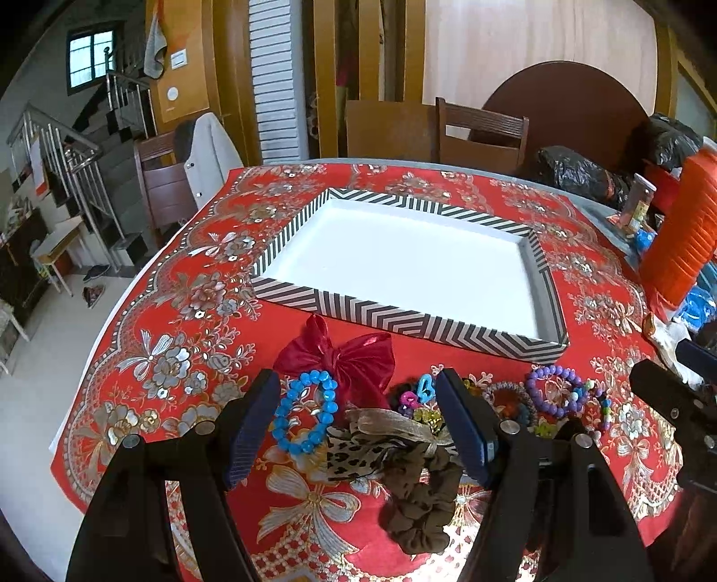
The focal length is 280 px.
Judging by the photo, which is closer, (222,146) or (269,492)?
(269,492)

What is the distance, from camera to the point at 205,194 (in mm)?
855

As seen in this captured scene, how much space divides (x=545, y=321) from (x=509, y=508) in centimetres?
27.9

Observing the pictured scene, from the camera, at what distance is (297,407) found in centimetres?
20.9

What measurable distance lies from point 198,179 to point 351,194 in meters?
0.76

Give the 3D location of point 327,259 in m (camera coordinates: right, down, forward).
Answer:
(-0.040, -0.052, 0.339)

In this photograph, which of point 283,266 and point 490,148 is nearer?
point 283,266

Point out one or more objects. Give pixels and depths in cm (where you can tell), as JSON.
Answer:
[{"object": "brown scrunchie", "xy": [421, 497], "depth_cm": 14.3}, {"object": "red bow", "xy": [354, 358], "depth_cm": 21.6}, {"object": "purple bead bracelet", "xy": [556, 392]}, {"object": "staircase", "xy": [58, 148]}, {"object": "blue bead bracelet", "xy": [306, 411]}, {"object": "leopard scrunchie", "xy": [354, 457], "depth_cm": 18.0}]

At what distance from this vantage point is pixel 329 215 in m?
0.41

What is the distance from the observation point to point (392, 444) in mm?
173

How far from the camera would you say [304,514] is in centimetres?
14.8

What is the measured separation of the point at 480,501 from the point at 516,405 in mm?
88

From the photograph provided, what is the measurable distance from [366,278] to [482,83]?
45.96 inches

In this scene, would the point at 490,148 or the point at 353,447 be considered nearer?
the point at 353,447

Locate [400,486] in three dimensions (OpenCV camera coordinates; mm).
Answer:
(28, 124, 153)

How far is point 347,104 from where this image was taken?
0.88 m

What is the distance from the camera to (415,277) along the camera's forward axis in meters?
0.32

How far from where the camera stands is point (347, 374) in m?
0.21
